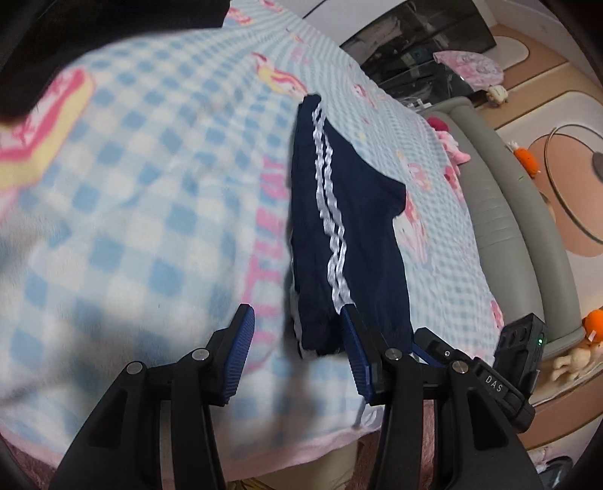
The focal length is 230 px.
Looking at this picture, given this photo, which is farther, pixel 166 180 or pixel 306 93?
pixel 306 93

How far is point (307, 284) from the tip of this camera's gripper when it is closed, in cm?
1.8

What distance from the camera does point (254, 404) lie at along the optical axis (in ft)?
0.335

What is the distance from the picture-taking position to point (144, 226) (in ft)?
0.277

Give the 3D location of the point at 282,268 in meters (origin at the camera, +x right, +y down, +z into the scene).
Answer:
(-0.008, 0.011, 0.143)

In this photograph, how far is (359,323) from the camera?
0.099 meters

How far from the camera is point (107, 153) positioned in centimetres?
8.3

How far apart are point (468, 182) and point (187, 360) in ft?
3.922

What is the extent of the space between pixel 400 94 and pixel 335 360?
2397mm

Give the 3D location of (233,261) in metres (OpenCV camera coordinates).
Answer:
(-0.032, 0.006, 0.115)

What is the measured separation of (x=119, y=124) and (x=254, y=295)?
0.128 meters

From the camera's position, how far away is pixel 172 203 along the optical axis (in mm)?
99

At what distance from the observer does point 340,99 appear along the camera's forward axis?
45.2 cm

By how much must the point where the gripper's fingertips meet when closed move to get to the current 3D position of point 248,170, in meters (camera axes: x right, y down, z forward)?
(-0.034, -0.092, 0.029)

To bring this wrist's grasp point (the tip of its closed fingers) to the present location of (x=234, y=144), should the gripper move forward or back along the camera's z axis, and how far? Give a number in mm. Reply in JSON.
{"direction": "forward", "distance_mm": 28}

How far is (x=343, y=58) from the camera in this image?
0.781 metres

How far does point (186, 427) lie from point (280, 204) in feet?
0.477

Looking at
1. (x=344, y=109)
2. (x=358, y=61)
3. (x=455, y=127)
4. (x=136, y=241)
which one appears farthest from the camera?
(x=358, y=61)

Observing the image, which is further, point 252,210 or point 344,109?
point 344,109

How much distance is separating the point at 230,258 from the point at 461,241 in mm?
761

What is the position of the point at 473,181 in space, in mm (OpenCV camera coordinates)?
(841, -324, 824)

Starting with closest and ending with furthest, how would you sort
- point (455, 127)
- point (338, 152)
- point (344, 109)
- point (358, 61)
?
point (338, 152), point (344, 109), point (455, 127), point (358, 61)

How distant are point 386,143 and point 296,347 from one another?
1.936ft

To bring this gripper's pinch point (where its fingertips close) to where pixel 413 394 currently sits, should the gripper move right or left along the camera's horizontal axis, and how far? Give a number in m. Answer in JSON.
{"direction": "right", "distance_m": 0.036}

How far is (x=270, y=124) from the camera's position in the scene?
203 mm

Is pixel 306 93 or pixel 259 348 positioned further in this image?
pixel 306 93

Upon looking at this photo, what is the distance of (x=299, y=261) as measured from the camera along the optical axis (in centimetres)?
14.8
